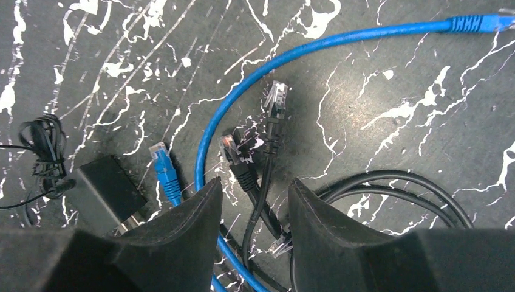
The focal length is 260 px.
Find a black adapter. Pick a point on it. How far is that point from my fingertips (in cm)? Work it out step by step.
Where the fingertips would meet: pixel (244, 180), depth ≈ 14.9 cm
Black adapter: pixel (106, 199), depth ≈ 18.2 cm
Forward = object depth − fingertip depth = 18.2 − 14.9 = 3.3 cm
Right of the fingertips ≈ -9.7 cm
Down from the fingertips ≈ 1.7 cm
Total distance = √(forward² + right² + down²) = √(3.3² + (-9.7)² + 1.7²) = 10.4 cm
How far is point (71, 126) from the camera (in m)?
0.207
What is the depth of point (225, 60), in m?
0.181
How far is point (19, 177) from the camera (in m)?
0.224
